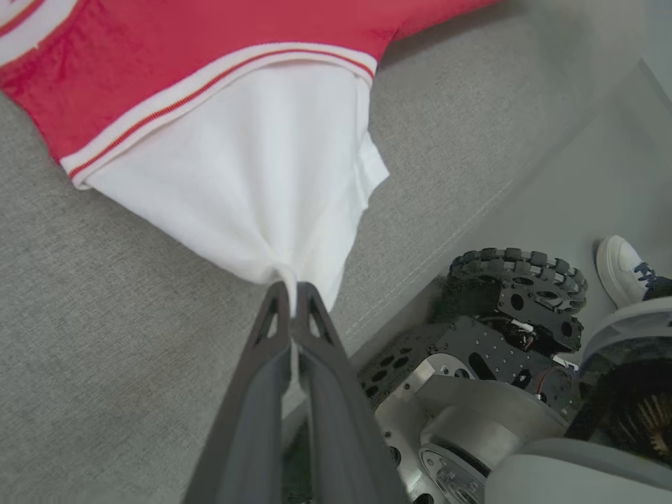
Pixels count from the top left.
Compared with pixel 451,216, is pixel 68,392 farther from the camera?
no
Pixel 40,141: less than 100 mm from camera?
no
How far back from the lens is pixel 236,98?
148 mm
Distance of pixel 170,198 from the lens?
135 mm
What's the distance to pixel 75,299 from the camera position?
143 mm
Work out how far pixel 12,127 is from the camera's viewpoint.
146 mm
